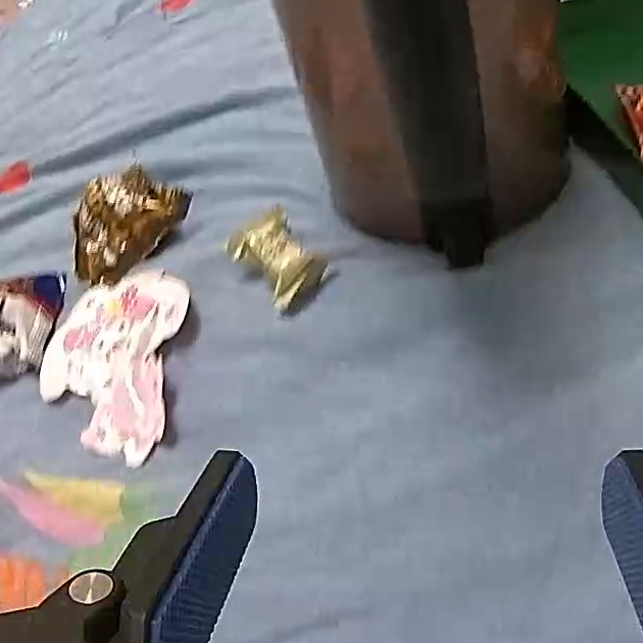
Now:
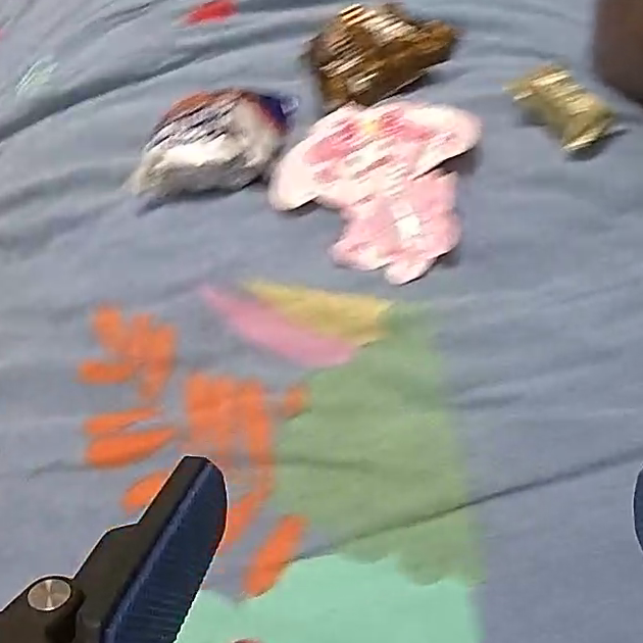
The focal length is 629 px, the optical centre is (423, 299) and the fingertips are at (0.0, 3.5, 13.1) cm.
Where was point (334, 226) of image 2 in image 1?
[86, 412]
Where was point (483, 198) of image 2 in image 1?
[200, 371]
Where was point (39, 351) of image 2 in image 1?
out of view
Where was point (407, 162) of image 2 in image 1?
[136, 344]
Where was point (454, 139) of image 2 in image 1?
[173, 314]
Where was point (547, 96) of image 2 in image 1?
[259, 251]
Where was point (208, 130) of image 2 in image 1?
out of view
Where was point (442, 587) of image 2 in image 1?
out of view
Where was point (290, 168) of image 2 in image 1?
[52, 357]
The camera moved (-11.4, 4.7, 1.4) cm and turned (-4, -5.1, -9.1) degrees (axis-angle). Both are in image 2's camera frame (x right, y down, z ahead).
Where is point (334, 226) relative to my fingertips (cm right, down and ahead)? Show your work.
Same point in image 1: (86, 412)
Lens distortion: too large to triangulate
Estimated depth: about 29.8 cm
Right of the camera = (x - centre x) * depth / focal length = (334 - 423) * 29.8 / 629 = -4.2 cm
Down from the camera = (y - centre y) * depth / focal length = (226 - 299) * 29.8 / 629 = -3.5 cm
From the fingertips = (right, down, depth) - fingertips = (-4.2, -3.5, 29.8) - (0.0, 3.5, 13.1) = (-4.2, -7.0, 16.7) cm
Between the fingers? no
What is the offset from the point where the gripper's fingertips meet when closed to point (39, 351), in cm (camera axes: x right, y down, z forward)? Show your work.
Same point in image 1: out of view, so can't triangulate
Estimated depth: about 28.8 cm
Right of the camera: about -20.4 cm
Down from the camera: about 2.8 cm
From the fingertips = (right, down, depth) - fingertips = (-20.4, 2.8, 28.8) - (0.0, 3.5, 13.1) = (-20.4, -0.7, 15.7) cm
Between the fingers? no
